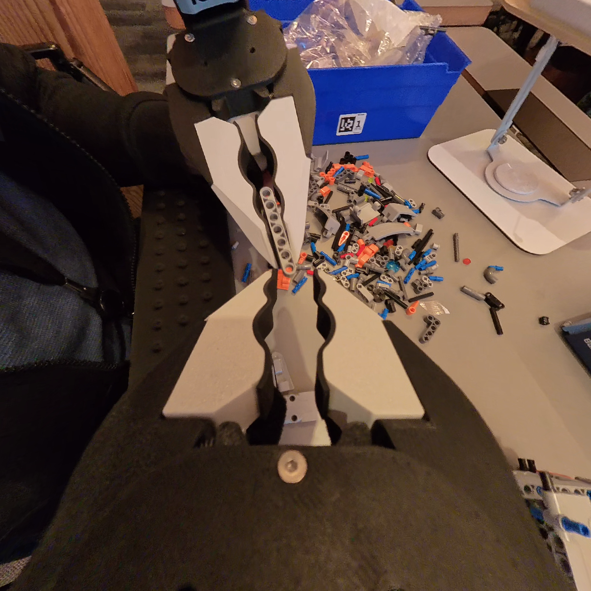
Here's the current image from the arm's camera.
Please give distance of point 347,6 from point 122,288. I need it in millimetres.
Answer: Approximately 494 mm
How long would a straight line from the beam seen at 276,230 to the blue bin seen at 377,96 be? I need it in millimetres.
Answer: Approximately 319 mm
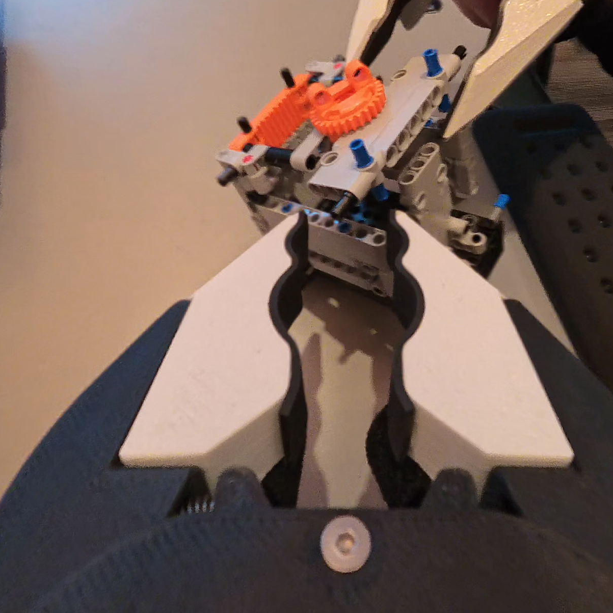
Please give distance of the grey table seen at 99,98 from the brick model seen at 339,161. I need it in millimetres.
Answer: Approximately 244 mm
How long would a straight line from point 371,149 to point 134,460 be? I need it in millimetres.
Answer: Approximately 108 mm
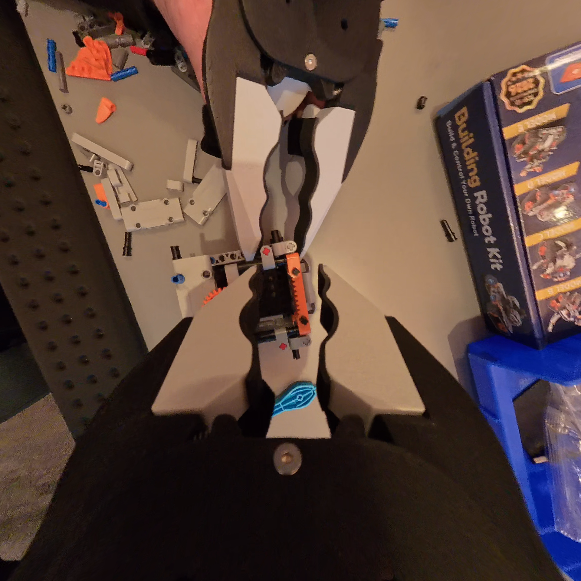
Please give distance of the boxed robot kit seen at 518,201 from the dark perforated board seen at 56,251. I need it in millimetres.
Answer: Approximately 398 mm
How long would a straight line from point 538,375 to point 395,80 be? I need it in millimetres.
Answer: Approximately 281 mm
